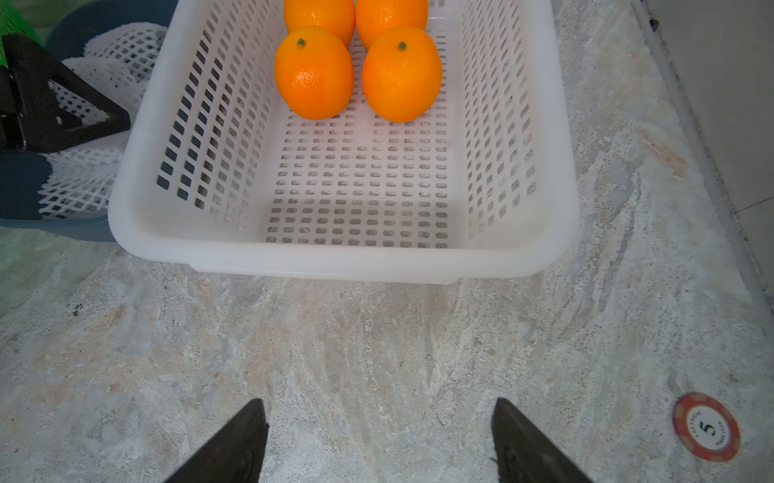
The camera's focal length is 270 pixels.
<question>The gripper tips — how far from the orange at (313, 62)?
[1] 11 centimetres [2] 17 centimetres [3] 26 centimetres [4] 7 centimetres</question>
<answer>[3] 26 centimetres</answer>
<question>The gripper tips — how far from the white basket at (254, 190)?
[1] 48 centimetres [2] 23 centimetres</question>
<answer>[2] 23 centimetres</answer>
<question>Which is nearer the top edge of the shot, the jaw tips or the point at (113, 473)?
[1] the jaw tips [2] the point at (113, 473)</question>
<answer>[1] the jaw tips</answer>
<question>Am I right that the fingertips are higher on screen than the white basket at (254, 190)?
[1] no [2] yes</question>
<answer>[1] no</answer>
